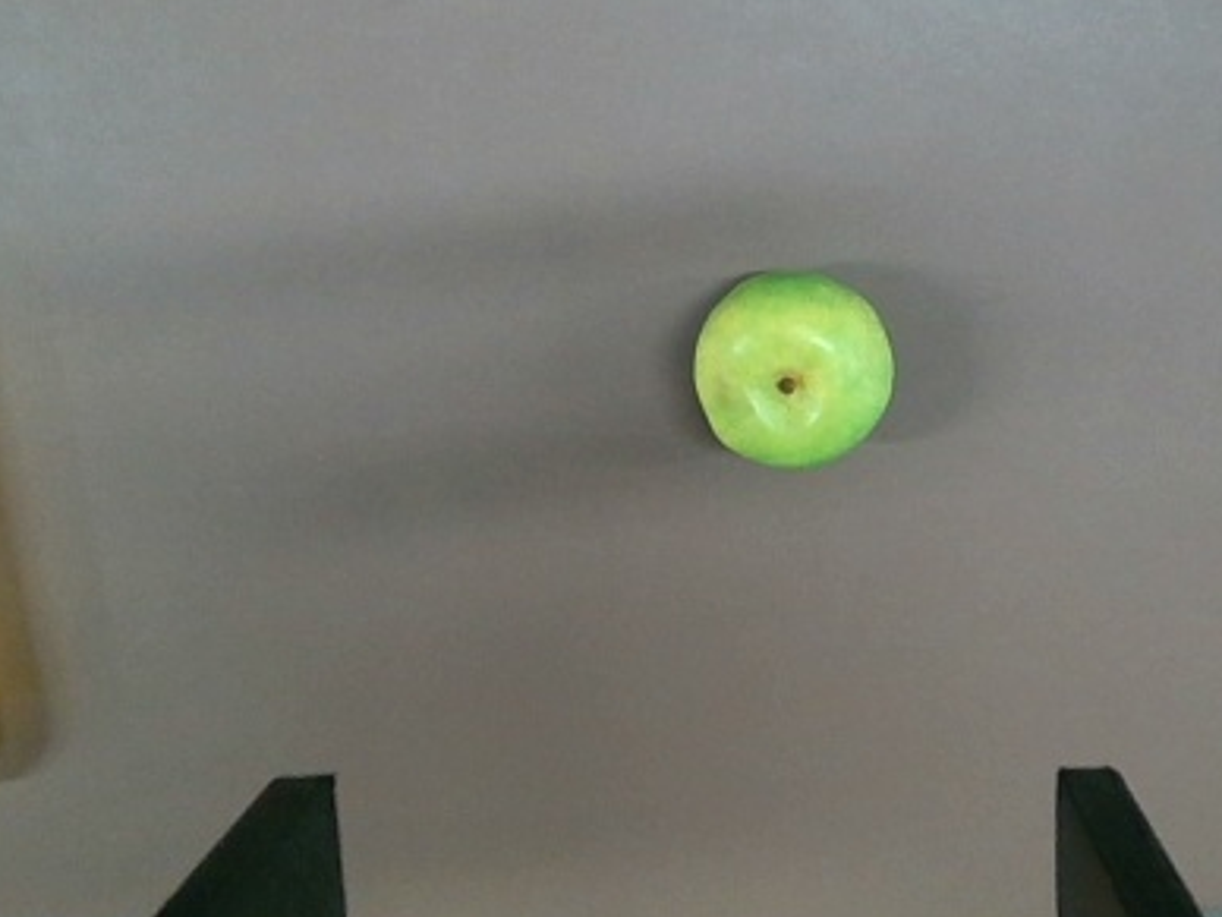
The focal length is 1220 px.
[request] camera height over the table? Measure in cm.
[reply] 54
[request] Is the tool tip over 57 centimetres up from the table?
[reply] nope
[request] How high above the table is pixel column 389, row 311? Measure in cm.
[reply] 0
